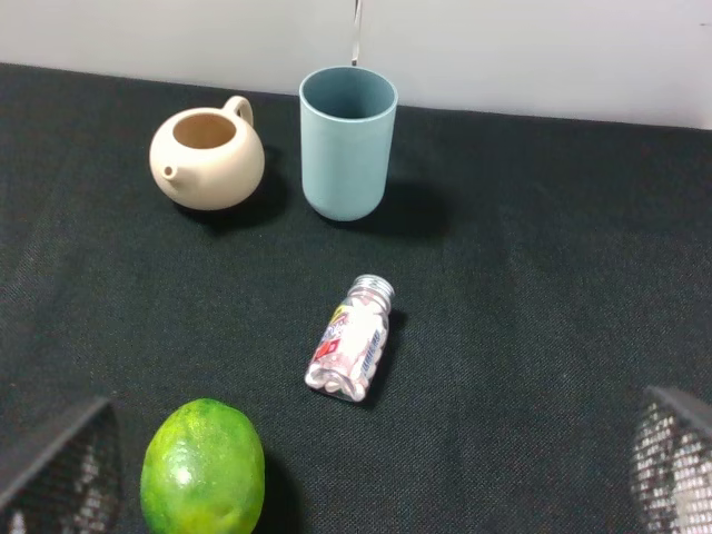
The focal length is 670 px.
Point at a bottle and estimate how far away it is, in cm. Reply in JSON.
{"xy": [352, 352], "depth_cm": 41.1}
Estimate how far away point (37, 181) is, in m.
0.550
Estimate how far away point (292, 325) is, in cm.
46.3
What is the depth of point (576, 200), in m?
0.564
